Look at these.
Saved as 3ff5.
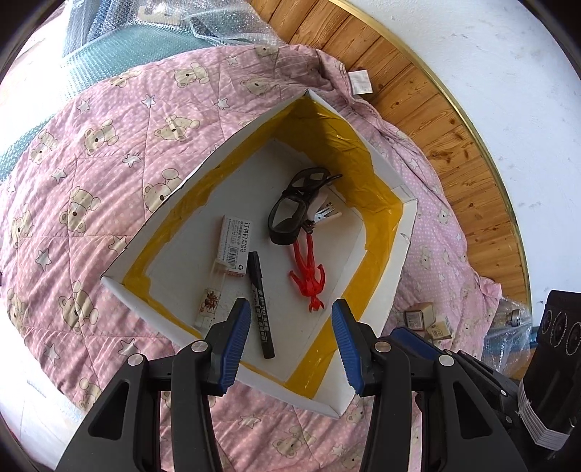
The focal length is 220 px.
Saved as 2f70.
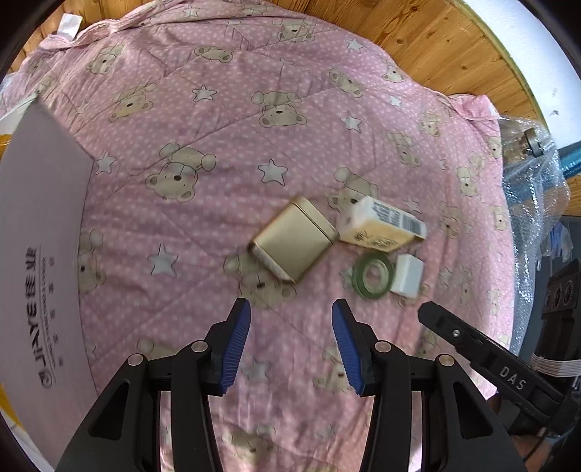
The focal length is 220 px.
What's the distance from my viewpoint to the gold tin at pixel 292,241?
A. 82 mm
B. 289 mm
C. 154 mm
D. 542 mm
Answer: C.
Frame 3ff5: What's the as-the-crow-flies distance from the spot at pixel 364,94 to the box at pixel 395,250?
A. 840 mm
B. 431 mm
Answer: B.
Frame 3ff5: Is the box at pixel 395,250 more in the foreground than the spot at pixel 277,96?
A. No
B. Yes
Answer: B.
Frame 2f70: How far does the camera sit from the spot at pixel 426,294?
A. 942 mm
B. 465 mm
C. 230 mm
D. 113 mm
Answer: C.
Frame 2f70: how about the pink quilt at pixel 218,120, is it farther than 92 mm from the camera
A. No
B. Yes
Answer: B.
